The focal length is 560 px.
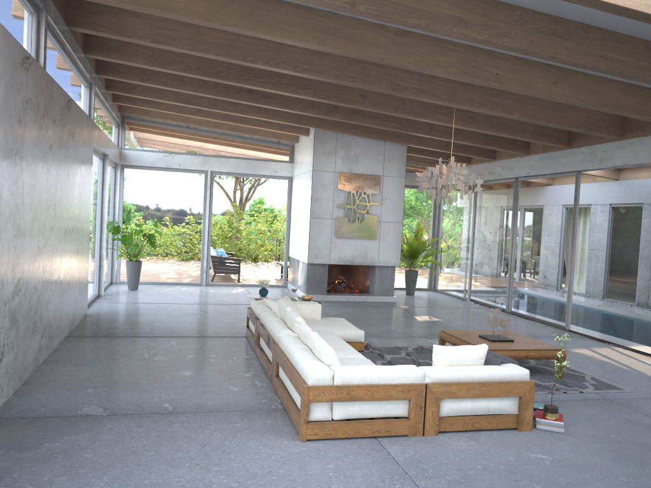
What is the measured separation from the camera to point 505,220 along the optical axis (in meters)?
11.7

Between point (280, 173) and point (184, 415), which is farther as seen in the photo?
point (280, 173)

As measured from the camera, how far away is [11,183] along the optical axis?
4626 millimetres

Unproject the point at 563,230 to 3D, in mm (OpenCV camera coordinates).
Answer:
(4199, -230, 9944)

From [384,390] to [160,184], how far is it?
983 cm

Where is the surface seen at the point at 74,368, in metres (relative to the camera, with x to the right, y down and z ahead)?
(-2.59, 1.29, 5.81)

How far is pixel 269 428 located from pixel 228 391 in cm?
100

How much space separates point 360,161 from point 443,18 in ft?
21.8

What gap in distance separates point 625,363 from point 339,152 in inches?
259

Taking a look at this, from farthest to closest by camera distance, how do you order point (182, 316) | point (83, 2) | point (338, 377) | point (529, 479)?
point (182, 316) → point (83, 2) → point (338, 377) → point (529, 479)

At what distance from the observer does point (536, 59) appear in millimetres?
6688

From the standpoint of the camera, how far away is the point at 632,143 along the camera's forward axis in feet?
27.2

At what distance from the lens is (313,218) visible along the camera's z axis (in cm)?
1160

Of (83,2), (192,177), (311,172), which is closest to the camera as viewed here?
(83,2)

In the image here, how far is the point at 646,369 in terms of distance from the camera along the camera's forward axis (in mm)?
7143

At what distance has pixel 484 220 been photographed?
41.2 ft

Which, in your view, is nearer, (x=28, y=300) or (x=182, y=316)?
(x=28, y=300)

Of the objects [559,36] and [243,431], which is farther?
[559,36]

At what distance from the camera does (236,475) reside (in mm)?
3611

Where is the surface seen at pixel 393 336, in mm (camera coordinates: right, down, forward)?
(1017, 1376, 8389)

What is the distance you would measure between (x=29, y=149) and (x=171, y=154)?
7.84 metres

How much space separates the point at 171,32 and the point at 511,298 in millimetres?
8121

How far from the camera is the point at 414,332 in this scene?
8831 mm
